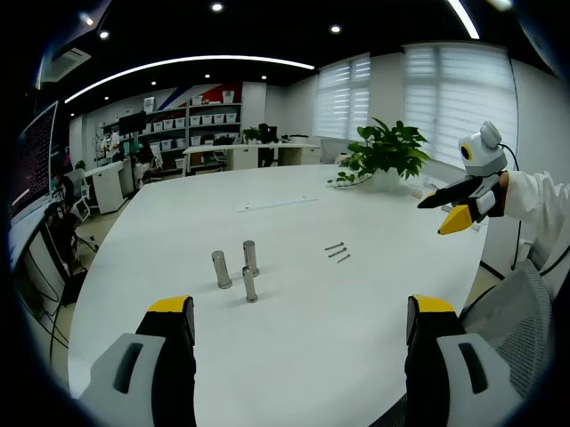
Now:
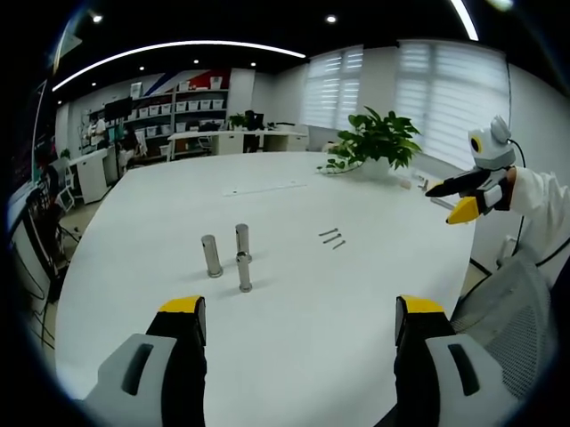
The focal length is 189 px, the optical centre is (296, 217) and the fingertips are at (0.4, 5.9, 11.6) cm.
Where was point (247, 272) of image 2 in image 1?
[252, 284]
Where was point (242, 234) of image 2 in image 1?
[249, 250]
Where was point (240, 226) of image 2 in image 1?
[247, 242]
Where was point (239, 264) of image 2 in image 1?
[244, 277]
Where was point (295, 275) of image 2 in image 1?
[300, 288]
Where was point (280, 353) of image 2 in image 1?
[282, 361]
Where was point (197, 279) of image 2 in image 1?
[208, 290]
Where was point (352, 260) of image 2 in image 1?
[356, 273]
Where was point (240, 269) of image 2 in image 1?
[245, 281]
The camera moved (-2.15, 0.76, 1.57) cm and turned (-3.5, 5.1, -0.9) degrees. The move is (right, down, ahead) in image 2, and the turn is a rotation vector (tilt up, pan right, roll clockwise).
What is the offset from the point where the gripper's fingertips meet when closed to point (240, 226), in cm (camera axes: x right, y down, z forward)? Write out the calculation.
Same point in image 1: (247, 242)
Lens distortion: small
Corrected for the turn = (247, 242) rotated by (3.5, -5.1, 0.9) degrees = (229, 230)
Parallax in x = 229 - 240 = -11 px
Pixels from centre = 229 - 296 = -67 px
Depth = (focal length * move right - pixels from centre * move ahead) / parallax = (189 * (-2.15) - (-67) * 1.57) / (-11) = (-406.35 - (-105.19)) / (-11) = -301.16 / (-11) = 27.4 cm
Right of the camera ≈ -8.6 cm
Down from the camera ≈ 1.4 cm
From the fingertips = (right, down, depth) - fingertips = (-8.6, 1.4, 27.4) - (0.4, 5.9, 11.6) = (-9.0, -4.5, 15.8) cm
Between the fingers? no
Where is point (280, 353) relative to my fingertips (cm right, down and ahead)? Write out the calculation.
Same point in image 1: (282, 361)
Lens distortion: too large to triangulate
Estimated depth ≈ 16.7 cm
Right of the camera ≈ -1.9 cm
Down from the camera ≈ 15.0 cm
From the fingertips = (right, down, depth) - fingertips = (-1.9, 15.0, 16.7) - (0.4, 5.9, 11.6) = (-2.3, 9.1, 5.1) cm
Between the fingers? no
